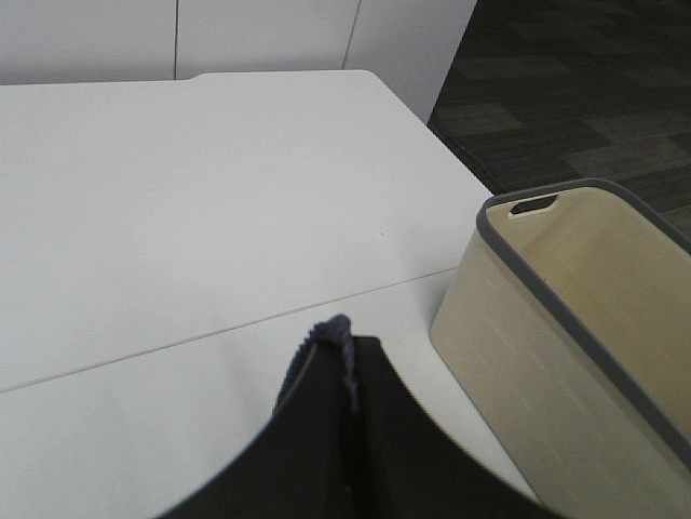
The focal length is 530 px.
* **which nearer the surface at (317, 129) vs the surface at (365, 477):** surface at (365, 477)
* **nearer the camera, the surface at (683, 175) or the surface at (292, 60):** surface at (292, 60)
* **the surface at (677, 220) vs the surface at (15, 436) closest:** surface at (15, 436)
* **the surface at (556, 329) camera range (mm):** 502
